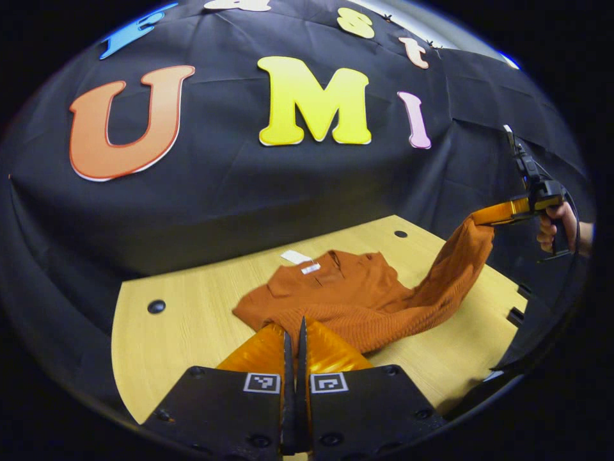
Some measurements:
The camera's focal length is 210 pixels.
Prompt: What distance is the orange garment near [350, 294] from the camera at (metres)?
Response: 0.45

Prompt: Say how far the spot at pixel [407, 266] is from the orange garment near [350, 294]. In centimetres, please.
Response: 25

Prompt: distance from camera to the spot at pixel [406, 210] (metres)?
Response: 0.88

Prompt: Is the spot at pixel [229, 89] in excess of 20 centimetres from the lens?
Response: Yes

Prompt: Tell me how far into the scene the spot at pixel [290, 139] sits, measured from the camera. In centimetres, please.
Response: 47

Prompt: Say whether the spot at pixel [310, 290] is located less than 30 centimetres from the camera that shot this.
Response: No

